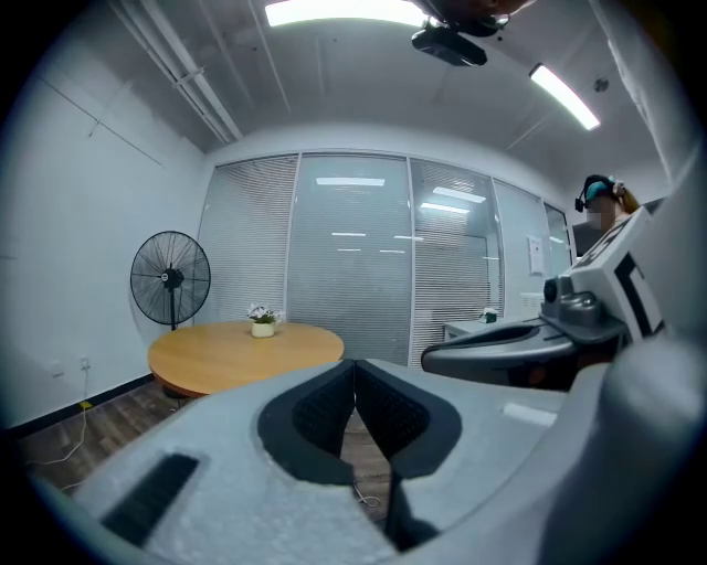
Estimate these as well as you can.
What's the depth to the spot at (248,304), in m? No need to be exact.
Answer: 1.32 meters
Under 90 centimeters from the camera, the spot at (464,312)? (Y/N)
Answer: N
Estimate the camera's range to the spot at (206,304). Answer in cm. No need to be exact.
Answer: 130 centimeters
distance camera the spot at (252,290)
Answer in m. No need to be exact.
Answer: 1.32 meters
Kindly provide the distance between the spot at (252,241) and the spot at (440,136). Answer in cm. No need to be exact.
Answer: 235 centimeters
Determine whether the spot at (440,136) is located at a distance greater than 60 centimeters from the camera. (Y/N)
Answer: Y
